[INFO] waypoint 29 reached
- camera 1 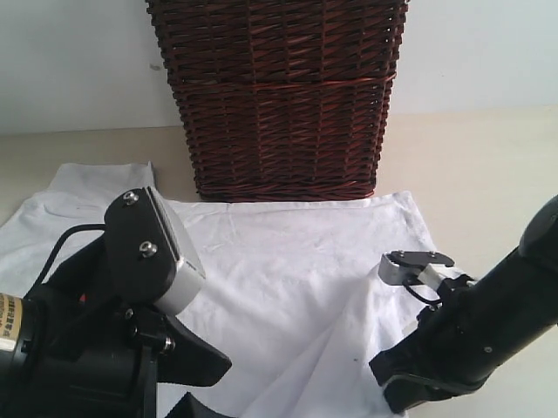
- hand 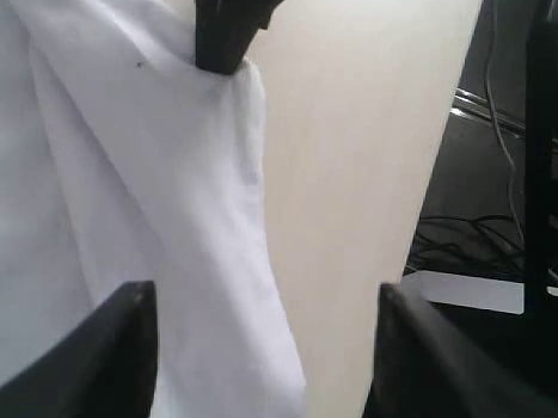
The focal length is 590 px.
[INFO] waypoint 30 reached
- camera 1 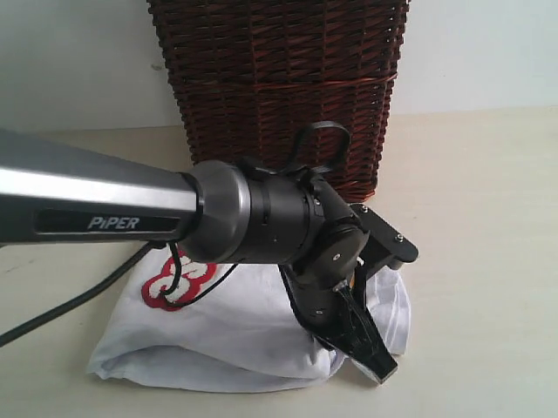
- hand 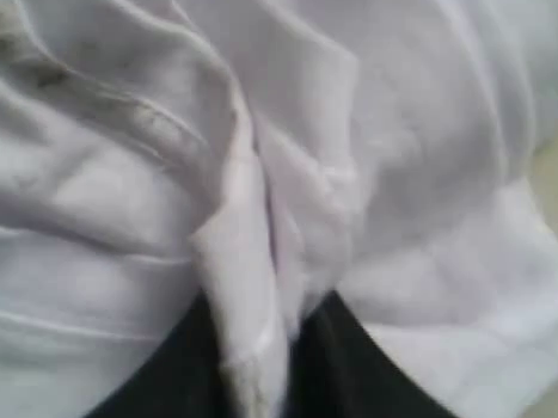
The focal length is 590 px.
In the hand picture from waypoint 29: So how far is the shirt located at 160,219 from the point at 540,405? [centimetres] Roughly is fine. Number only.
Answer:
23
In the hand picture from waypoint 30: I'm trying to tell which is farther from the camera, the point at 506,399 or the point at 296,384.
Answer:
point at 506,399
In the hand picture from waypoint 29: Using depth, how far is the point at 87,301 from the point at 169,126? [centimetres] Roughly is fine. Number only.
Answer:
9
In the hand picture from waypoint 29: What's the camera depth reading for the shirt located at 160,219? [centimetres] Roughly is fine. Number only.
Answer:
28
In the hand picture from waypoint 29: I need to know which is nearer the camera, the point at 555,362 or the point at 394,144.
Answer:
point at 394,144
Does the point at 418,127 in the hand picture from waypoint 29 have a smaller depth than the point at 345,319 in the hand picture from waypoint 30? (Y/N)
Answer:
N.
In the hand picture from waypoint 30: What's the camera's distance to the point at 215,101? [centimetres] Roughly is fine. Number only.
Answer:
13
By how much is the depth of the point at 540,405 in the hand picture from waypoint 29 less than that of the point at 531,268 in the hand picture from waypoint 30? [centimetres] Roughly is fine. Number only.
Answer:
6
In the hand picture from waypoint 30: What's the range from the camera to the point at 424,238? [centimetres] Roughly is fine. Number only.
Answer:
14
